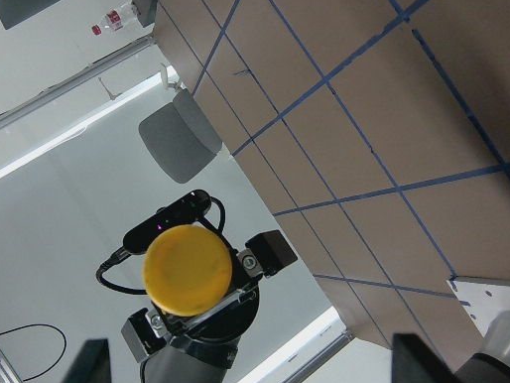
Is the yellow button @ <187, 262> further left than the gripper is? Yes.
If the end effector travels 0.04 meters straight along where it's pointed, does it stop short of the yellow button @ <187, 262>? Yes.
